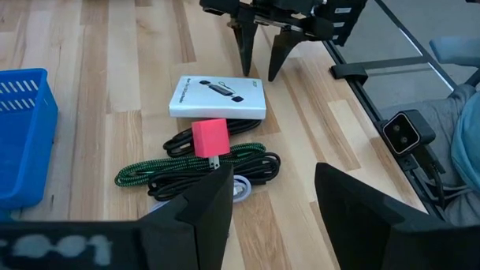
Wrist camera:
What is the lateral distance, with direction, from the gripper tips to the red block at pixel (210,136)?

Around 2.2 inches to the left.

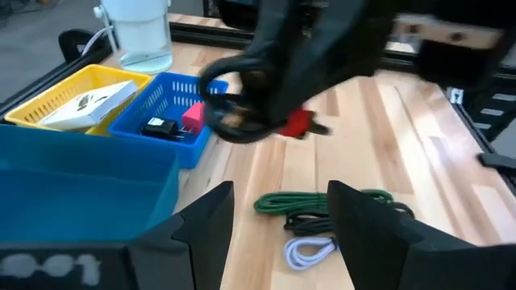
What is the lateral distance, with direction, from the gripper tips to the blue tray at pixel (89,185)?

Around 8.6 inches to the left.

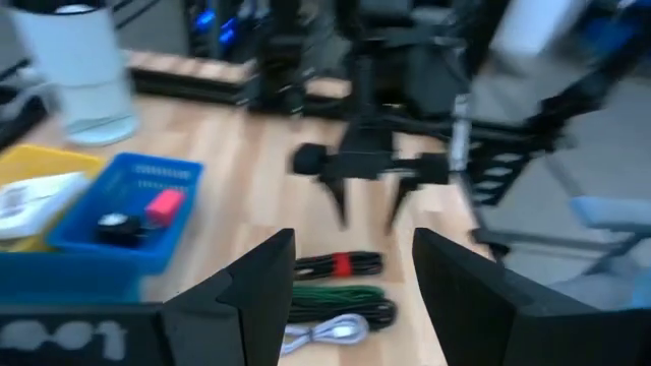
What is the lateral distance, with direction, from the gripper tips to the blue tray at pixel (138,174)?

Around 10.5 inches to the left.

